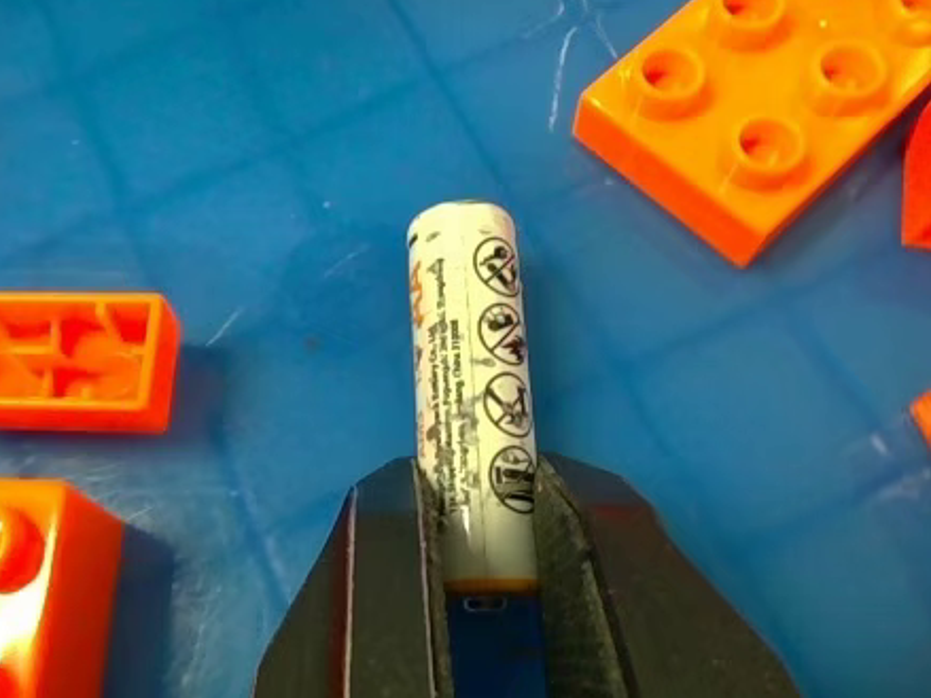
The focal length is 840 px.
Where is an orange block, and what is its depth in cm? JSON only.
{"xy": [747, 102], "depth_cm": 11.5}
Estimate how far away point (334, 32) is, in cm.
13.8
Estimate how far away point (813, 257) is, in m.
0.12
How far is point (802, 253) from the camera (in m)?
0.12
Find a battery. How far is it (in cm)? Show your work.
Pixel: (473, 395)
Endpoints: (416, 403), (530, 395)
Size in pixels = √((530 − 416)² + (403 − 395)²) = 114 px
Physical size ≈ 1.4 cm
Distance from the camera = focal length × physical size ÷ size in pixels = 840 × 1.4 ÷ 114 = 10.3 cm
